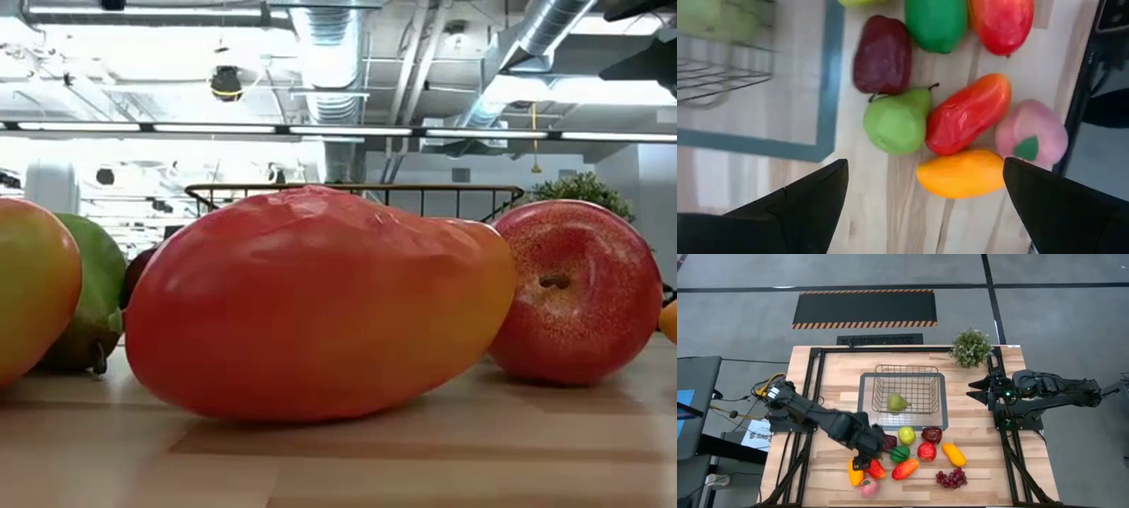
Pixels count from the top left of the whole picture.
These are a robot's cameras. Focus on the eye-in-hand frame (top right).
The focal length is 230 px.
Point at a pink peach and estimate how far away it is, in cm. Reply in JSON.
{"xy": [1032, 132], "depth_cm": 23.6}
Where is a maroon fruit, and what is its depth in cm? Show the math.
Pixel: (882, 54)
Edges: (880, 93), (885, 16)
Span in the image = √((885 - 880)² + (93 - 16)²) = 77 px
Actual span ≈ 8.0 cm
Depth = focal length · actual span / span in the image = 230 · 8.0 / 77 = 23.9 cm
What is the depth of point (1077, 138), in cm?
30.4
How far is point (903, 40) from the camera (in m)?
0.238
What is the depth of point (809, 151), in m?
0.306
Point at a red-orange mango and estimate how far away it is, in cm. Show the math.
Pixel: (968, 112)
Edges: (928, 145), (1008, 80)
Span in the image = √((1008 - 928)² + (145 - 80)²) = 103 px
Actual span ≈ 11.2 cm
Depth = focal length · actual span / span in the image = 230 · 11.2 / 103 = 25.0 cm
